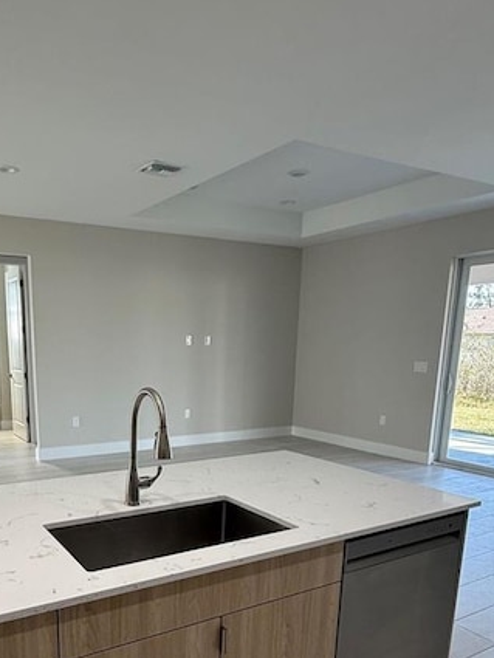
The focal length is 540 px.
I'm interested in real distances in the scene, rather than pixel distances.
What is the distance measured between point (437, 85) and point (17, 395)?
5.78 m

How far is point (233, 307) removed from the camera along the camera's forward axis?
294 inches

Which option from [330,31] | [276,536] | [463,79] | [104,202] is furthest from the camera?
[104,202]

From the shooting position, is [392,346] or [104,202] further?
[392,346]

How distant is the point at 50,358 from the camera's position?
5.84 m

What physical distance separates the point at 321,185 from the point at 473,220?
1.59 m

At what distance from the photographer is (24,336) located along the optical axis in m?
6.10

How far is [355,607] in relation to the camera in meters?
1.61

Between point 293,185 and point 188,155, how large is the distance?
2.14 metres

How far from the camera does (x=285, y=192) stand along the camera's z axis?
20.9ft

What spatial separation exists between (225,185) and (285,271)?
91.0 inches

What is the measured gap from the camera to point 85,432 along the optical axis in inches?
240

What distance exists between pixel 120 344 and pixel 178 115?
11.4ft

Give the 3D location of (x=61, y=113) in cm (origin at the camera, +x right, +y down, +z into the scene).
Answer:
(-108, -117, 328)

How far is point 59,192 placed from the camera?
489 centimetres

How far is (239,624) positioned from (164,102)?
110 inches

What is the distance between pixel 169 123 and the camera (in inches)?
138

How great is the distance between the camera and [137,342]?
258 inches

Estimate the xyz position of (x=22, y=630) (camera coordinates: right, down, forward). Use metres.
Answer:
(-0.47, 0.63, 0.96)

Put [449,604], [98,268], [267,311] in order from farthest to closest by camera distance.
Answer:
[267,311], [98,268], [449,604]

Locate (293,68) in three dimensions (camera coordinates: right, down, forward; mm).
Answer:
(170, -1164, 3000)

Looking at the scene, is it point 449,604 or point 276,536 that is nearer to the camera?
point 276,536
